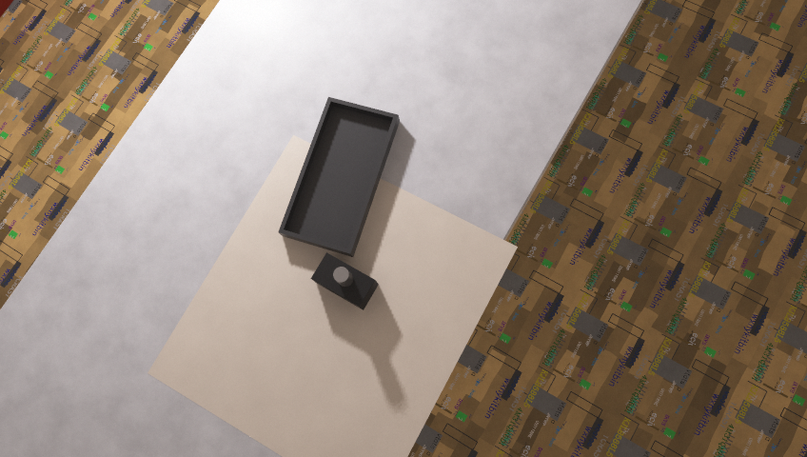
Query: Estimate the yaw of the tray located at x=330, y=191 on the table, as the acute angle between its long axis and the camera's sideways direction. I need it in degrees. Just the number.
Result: 72
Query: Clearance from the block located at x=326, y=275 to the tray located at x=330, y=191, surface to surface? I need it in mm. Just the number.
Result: 10
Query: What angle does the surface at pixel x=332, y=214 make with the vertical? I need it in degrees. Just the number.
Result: 90
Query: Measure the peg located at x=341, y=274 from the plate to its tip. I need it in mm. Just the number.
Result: 37
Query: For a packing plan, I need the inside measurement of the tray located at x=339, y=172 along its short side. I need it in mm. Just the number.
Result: 107
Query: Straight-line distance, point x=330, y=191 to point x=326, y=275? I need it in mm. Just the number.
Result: 145
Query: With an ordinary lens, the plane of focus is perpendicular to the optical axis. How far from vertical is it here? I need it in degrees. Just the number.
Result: 74
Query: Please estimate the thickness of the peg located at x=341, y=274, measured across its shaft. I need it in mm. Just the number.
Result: 23
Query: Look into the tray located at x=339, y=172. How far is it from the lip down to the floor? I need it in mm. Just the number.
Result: 18
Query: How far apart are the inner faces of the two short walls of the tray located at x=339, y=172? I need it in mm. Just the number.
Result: 224
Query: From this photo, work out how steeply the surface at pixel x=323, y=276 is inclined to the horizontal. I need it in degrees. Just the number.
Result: 0
